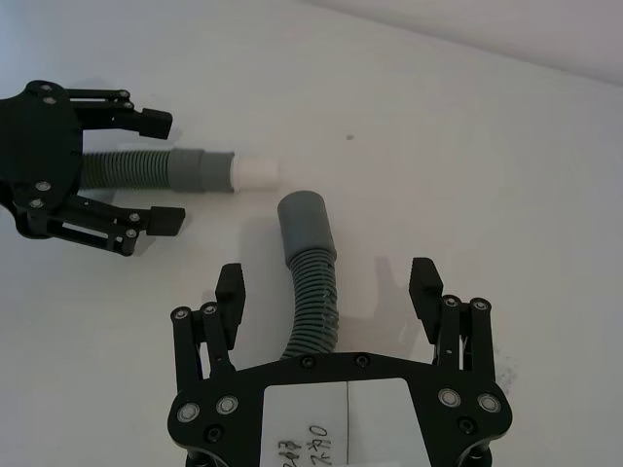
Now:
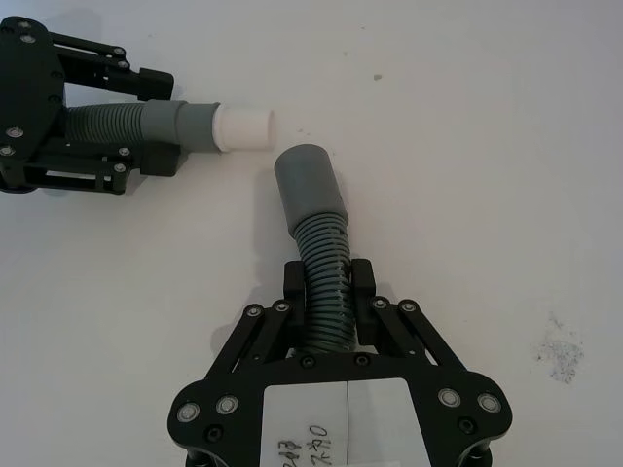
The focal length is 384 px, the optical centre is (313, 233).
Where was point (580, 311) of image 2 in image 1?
[510, 342]
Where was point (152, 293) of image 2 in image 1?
[154, 323]
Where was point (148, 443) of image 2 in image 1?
[145, 453]
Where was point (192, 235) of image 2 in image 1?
[190, 275]
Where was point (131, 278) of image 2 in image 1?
[136, 310]
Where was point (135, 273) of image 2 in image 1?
[140, 306]
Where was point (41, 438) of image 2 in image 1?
[49, 450]
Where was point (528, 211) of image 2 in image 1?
[469, 259]
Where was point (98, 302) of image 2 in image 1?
[106, 330]
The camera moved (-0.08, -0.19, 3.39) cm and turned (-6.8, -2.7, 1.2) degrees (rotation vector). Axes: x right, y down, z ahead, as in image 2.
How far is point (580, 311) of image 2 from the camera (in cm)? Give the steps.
In image 1: (510, 342)
Lens distortion: small
With the camera's turn undone = (510, 342) rotated by (6.8, 2.7, -1.2) degrees = (530, 292)
Shift in x = 530 - 580 = -50 px
Pixels from centre = 530 - 313 = 217 px
Depth = (focal length * move right - pixels from centre * move ahead) / shift = (384 * (-0.08) - 217 * 3.39) / (-50) = (-30.72 - 735.63) / (-50) = -766.35 / (-50) = 15.3 cm
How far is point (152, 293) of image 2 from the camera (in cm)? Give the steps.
In image 1: (154, 323)
Lens distortion: small
With the camera's turn undone = (154, 323) rotated by (6.8, 2.7, -1.2) degrees = (179, 278)
Shift in x = 179 - 152 = 27 px
Pixels from centre = 179 - 313 = -134 px
Depth = (focal length * move right - pixels from centre * move ahead) / shift = (384 * (-0.08) - (-134) * 3.39) / 27 = (-30.72 - (-454.26)) / 27 = 423.54 / 27 = 15.7 cm
